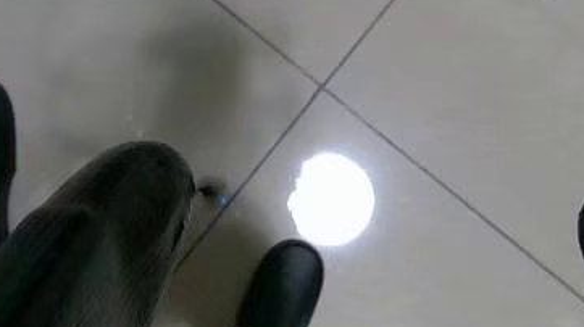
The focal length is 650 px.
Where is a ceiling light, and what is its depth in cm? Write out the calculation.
Position in the image: (333, 198)
Opposite edges: (313, 244), (351, 160)
Size in the image = √((351 - 313)² + (244 - 160)²) = 92 px
Physical size ≈ 9.4 cm
Depth = focal length × physical size / size in the image = 650 × 9.4 / 92 = 66.4 cm
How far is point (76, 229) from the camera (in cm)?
6.9
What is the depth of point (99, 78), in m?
0.641
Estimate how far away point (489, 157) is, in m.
0.644
